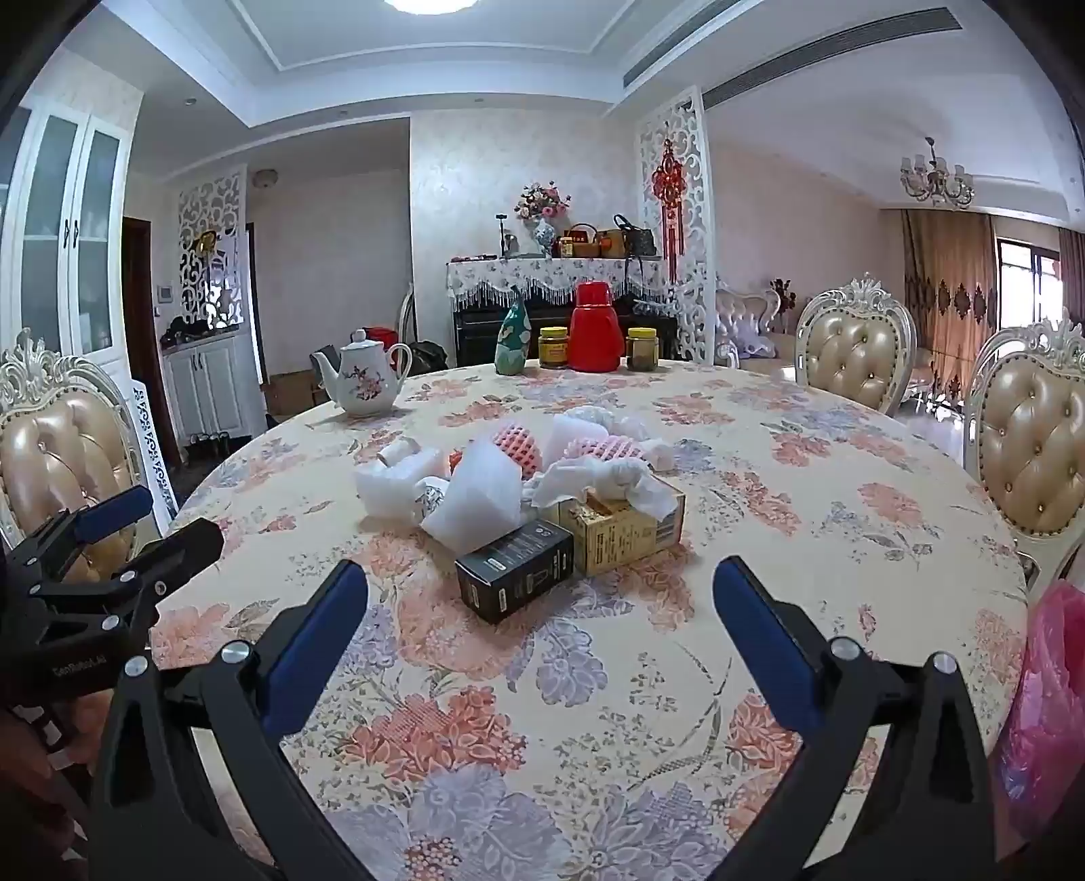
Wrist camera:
[INFO] estimated depth of the black carton located at (517, 567) (cm): 27
[INFO] the black carton located at (517, 567) est. width (cm): 5
